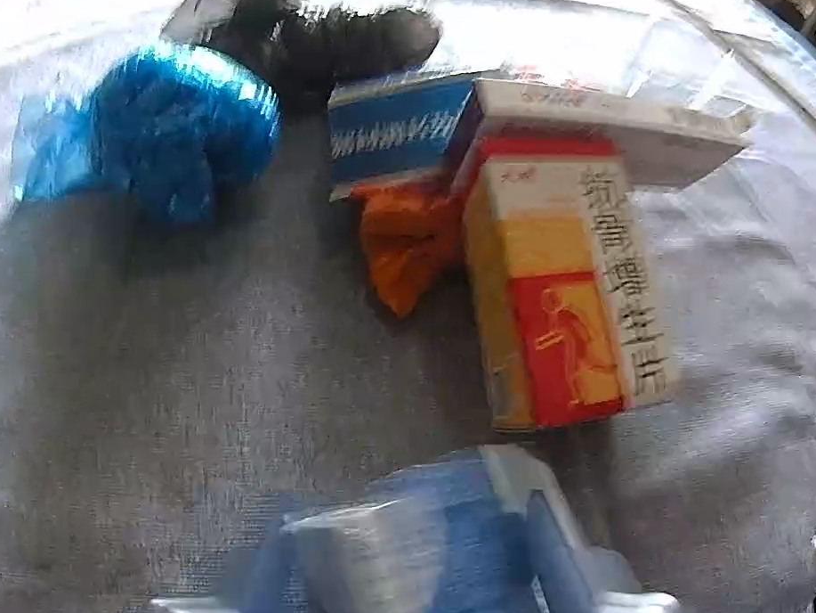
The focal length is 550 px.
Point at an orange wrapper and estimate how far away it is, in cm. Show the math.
Pixel: (408, 241)
Endpoints: (410, 183), (410, 314)
Size in pixels = 314 - 183 = 131 px
Real size ~ 4.6 cm
Depth = focal length * real size / size in pixels = 550 * 4.6 / 131 = 19.3 cm
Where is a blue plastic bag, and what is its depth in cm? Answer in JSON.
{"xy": [167, 134], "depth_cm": 16.4}
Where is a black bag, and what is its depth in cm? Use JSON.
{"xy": [335, 37], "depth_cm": 21.4}
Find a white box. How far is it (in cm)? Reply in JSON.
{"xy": [603, 120], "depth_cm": 14.5}
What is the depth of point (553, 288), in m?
0.141
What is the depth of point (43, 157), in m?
0.210
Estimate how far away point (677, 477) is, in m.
0.176
